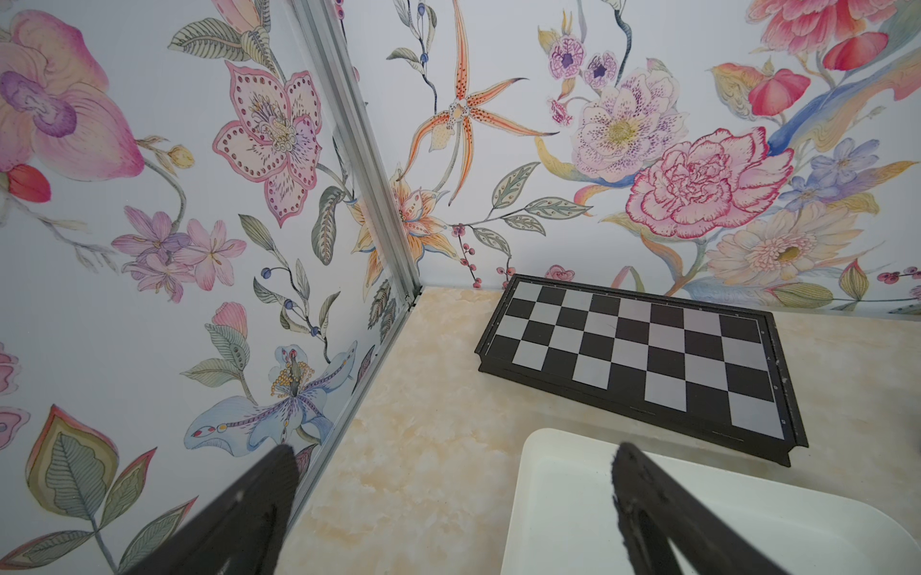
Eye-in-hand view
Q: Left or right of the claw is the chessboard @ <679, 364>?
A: Right, as far as I can tell.
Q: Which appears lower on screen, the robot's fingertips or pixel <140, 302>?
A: The robot's fingertips are lower in the frame.
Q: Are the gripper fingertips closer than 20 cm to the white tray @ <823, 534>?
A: nope
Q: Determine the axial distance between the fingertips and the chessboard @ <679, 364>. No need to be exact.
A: 21 cm in the pointing direction.
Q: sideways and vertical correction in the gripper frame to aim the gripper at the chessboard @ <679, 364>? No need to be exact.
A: Shift 24 cm right and 15 cm down.
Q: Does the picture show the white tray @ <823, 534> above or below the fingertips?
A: In the picture, the white tray @ <823, 534> is below the fingertips.
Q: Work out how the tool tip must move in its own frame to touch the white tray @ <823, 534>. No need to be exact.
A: Go 29 cm right, 20 cm down and 8 cm forward.
